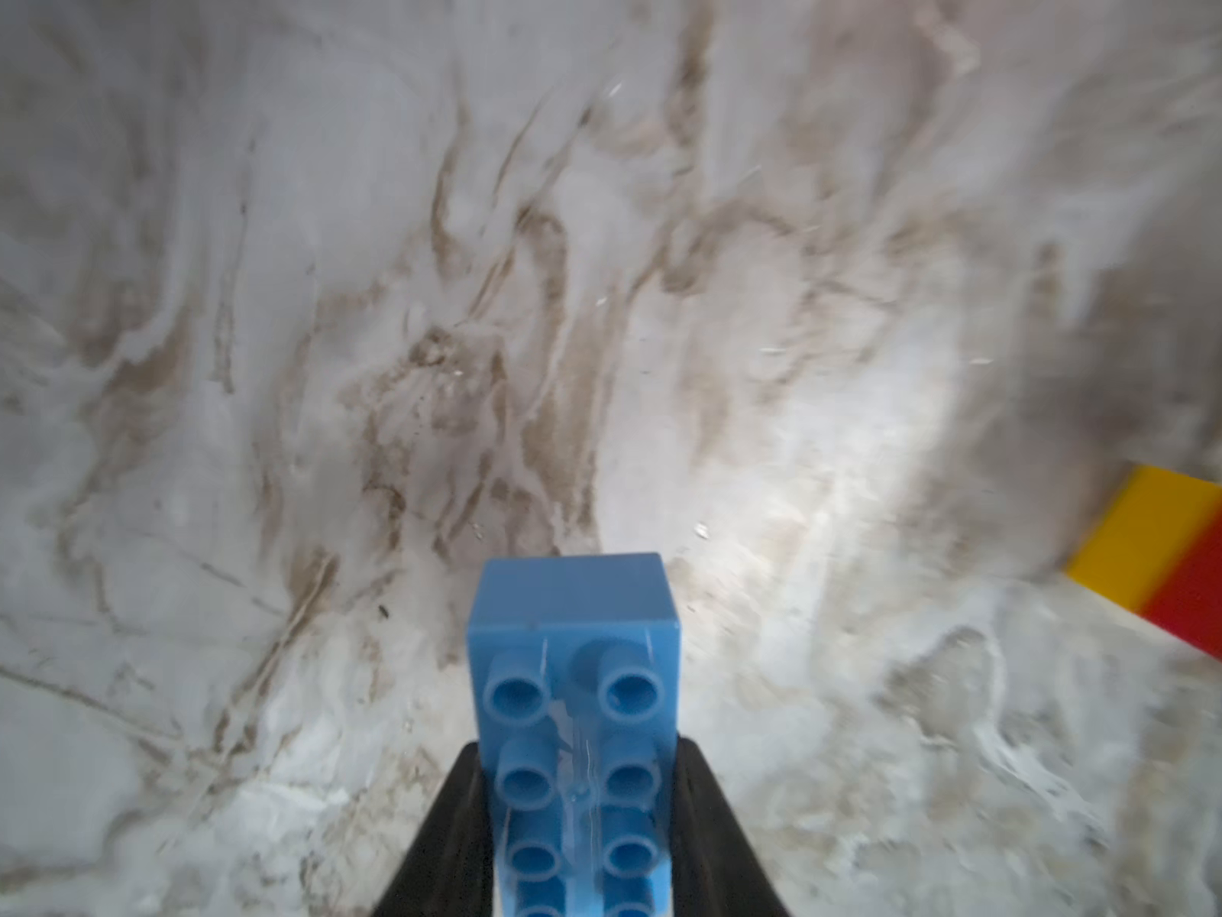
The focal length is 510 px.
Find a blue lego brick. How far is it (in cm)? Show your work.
Pixel: (572, 625)
Edges: (479, 735), (676, 735)
Span in pixels = 676 - 479 = 197 px
Physical span ~ 3.0 cm
Depth = focal length * physical span / span in pixels = 510 * 3.0 / 197 = 7.8 cm
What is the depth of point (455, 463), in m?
0.132
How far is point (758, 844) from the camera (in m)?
0.169
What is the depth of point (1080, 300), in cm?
12.0
